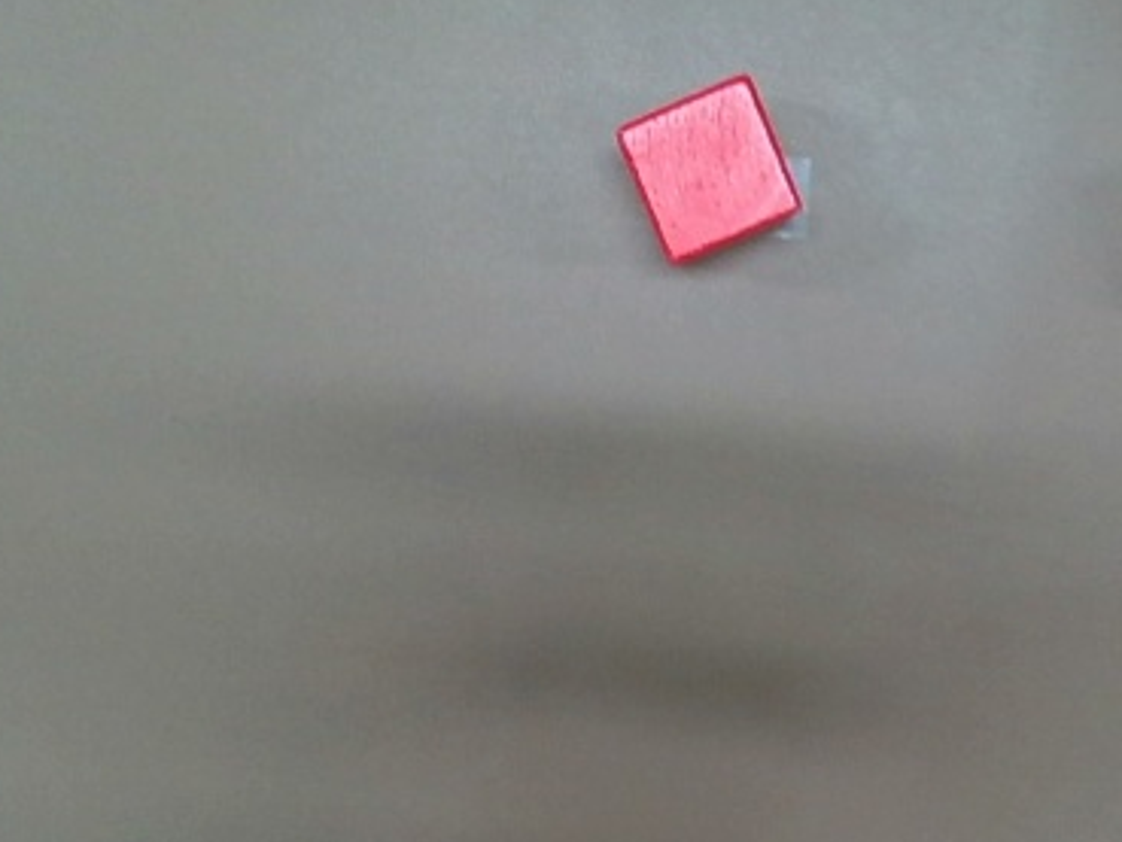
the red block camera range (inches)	15.5
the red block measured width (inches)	1.9
